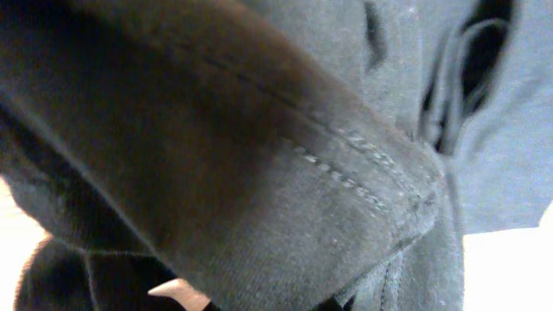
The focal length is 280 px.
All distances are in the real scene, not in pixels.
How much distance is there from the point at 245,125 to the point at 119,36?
0.119 feet

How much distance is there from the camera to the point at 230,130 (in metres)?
0.064

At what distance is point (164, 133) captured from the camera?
0.067m

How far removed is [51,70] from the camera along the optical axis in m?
0.063

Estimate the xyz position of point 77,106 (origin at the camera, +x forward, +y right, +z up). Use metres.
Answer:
(0.065, -0.047, 0.012)

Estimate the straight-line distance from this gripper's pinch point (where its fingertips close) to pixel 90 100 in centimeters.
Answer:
7.0

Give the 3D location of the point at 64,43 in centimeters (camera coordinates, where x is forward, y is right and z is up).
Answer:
(6.3, -4.8, 2.6)

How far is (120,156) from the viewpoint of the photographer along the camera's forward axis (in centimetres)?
6.7

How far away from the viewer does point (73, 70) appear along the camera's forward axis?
0.064m

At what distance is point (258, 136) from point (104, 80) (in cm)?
3.9

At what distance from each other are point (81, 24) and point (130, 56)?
1.2 cm

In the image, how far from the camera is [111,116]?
0.218 feet

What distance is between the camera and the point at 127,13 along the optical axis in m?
0.064

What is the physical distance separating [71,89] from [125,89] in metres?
0.012

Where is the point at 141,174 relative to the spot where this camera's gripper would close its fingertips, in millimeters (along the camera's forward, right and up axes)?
(-28, -32, 29)

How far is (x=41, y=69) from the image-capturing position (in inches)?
2.45

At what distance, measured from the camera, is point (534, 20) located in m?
0.135

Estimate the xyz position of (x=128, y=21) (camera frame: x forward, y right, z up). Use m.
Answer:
(0.064, -0.034, 0.031)
